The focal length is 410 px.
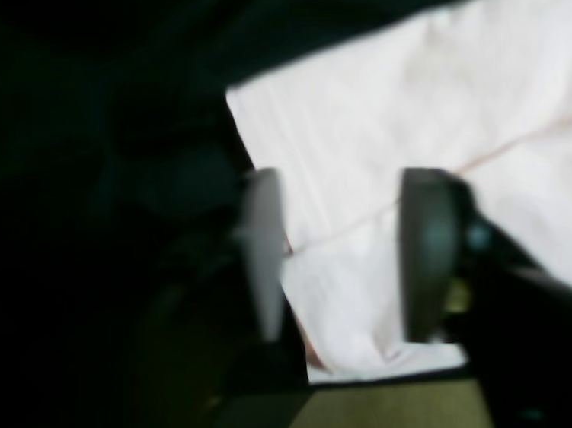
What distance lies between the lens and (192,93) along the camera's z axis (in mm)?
247

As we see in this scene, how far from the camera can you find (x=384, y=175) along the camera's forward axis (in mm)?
208

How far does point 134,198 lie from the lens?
27.7cm

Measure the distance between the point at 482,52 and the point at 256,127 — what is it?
0.119m

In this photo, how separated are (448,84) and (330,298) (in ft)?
0.397

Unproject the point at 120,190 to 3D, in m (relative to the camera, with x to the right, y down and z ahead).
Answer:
(-0.101, -0.015, 0.277)

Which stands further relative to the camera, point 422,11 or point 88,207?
point 88,207

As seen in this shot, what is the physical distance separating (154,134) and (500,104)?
19.3 centimetres

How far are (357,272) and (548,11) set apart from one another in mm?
148

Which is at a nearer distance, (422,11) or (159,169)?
(422,11)

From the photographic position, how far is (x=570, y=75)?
6.47 inches

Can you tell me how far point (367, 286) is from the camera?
0.682 ft

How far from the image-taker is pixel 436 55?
0.189 m

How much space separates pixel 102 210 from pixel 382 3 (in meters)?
0.210

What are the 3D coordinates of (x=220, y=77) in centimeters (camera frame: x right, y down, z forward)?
(-3.5, -7.6, 23.9)

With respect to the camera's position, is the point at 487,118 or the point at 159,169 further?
the point at 159,169

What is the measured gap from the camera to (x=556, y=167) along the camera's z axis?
175mm

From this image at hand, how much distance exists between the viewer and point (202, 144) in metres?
0.254

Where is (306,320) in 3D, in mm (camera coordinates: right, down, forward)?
(11, 54, 211)

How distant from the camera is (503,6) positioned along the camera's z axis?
17.2 centimetres

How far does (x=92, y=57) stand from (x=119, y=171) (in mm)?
67
